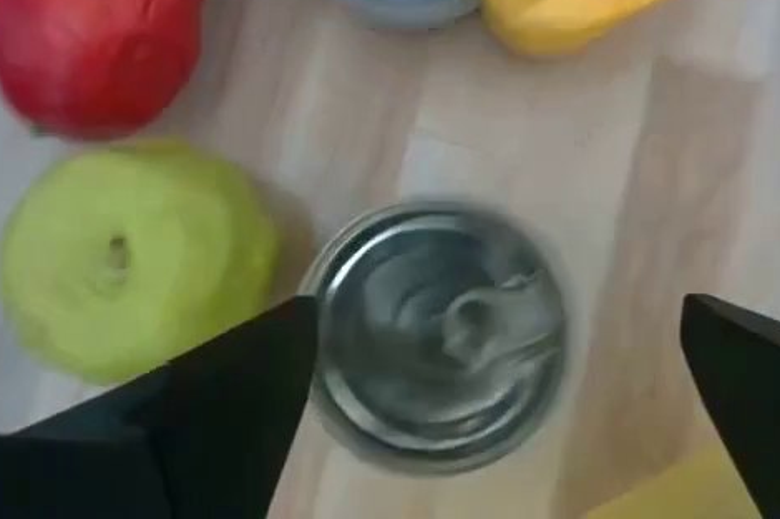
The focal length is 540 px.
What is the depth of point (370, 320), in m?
0.160
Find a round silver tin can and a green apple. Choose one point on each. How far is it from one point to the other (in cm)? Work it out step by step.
Round silver tin can: at (430, 281), depth ≈ 16.2 cm
Green apple: at (140, 244), depth ≈ 13.8 cm
Offset in the image plane ≈ 7.5 cm
Depth offset = 16.2 - 13.8 = 2.4 cm
Total distance = sqrt(offset in the image plane^2 + depth offset^2) = sqrt(7.5^2 + 2.4^2) = 7.9 cm
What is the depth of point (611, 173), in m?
0.213
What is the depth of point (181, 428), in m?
0.062
